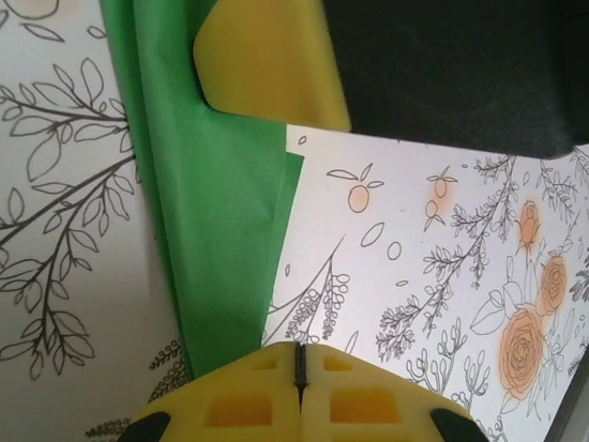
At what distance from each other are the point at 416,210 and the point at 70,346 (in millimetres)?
106

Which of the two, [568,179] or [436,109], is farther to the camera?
[568,179]

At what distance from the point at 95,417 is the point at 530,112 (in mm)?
95

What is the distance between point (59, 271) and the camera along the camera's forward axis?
0.08 m

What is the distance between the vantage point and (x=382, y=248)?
0.13 m

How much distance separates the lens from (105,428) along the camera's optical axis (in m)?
0.08

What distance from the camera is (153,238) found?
0.09 meters

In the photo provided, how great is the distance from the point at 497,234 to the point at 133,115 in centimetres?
14.7

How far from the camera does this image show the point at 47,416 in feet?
0.25

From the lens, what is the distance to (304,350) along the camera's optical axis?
0.09m

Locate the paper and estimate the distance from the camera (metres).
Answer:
[214,224], 0.095 metres

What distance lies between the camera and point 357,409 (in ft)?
0.24

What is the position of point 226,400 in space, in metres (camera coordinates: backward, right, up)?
(-0.071, -0.012, -0.030)

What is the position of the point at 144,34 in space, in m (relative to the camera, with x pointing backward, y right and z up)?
(-0.082, -0.030, 0.037)

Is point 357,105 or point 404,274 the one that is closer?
point 357,105

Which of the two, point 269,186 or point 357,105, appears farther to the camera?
point 269,186

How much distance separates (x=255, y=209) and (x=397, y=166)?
0.180 ft

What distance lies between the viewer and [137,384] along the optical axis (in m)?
0.09
